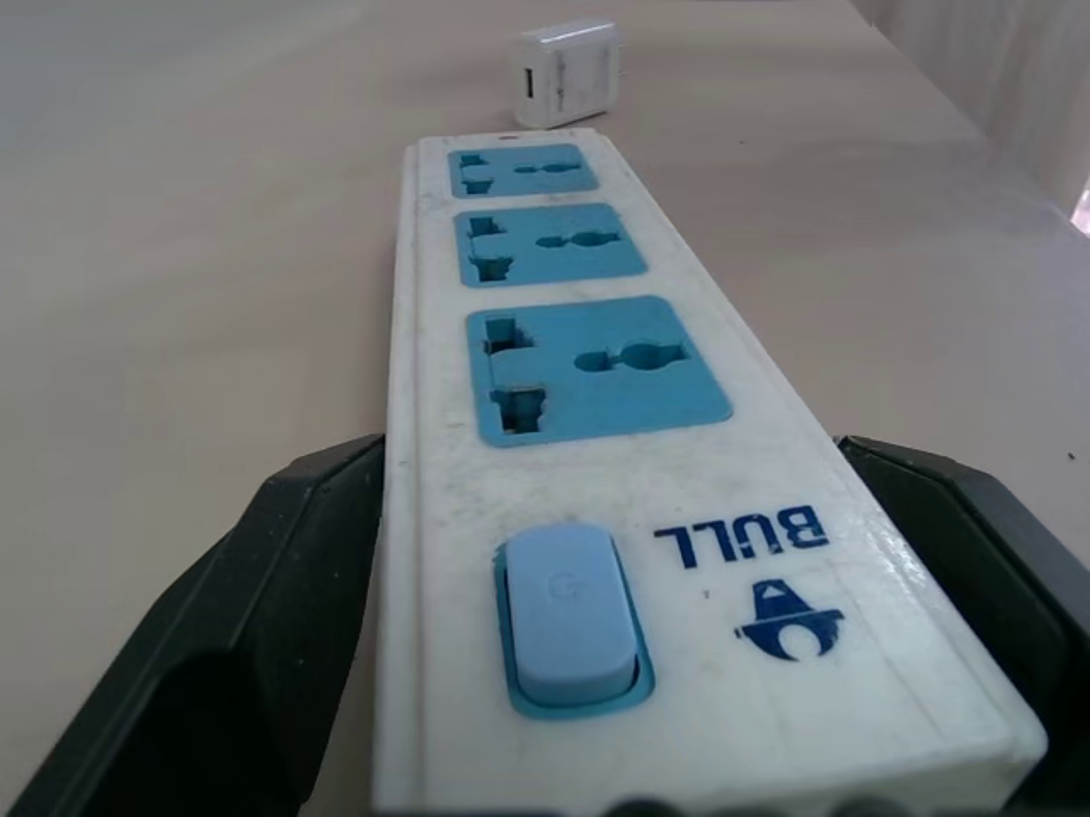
Q: Estimate the physical length of the blue switch at [573, 630] from the picture.
A: 1.9 centimeters
Q: How wide is the blue switch at [573, 630], for grasping purposes?
A: 1.2 centimeters
Q: Camera-to-blue switch at [573, 630] range?
A: 6.4 centimeters
Q: Tell me the distance between the camera and the white charger at [562, 63].
A: 27.4 centimeters
Q: depth from camera for the power strip at [736, 639]
A: 6.6 centimeters
